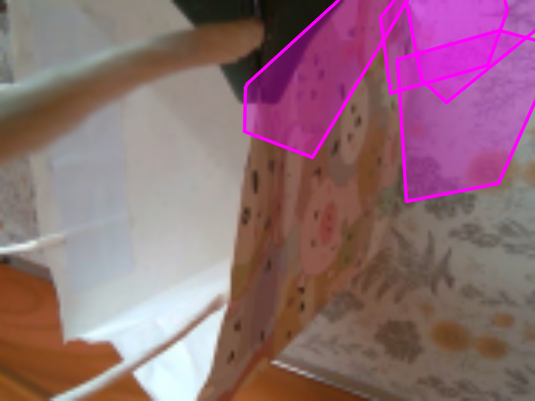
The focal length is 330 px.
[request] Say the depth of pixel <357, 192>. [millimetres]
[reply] approx. 145 millimetres
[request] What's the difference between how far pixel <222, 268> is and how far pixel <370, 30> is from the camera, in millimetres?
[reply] approx. 76 millimetres
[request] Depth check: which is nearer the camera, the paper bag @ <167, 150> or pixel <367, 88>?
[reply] pixel <367, 88>
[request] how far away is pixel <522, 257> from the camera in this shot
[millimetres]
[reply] approx. 324 millimetres
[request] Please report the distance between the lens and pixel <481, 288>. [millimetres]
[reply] approx. 348 millimetres
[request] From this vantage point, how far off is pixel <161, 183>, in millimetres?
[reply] approx. 217 millimetres
